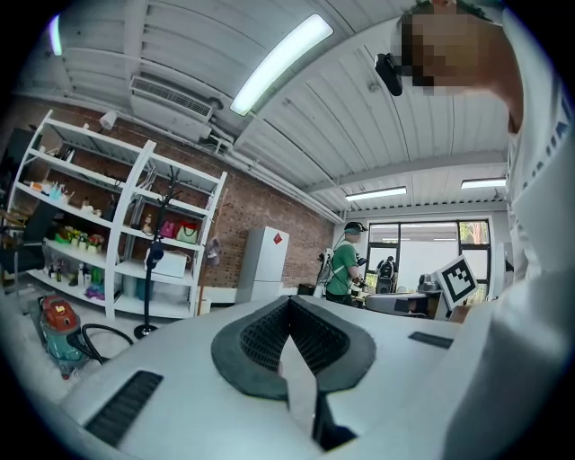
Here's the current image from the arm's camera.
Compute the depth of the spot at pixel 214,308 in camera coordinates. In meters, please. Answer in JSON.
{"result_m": 1.99}
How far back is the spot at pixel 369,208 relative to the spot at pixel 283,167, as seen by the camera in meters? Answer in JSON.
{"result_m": 1.22}
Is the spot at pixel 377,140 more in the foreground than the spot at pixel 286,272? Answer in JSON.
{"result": true}
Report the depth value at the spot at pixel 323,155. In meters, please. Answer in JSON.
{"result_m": 2.25}
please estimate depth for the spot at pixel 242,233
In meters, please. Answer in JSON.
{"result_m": 2.49}
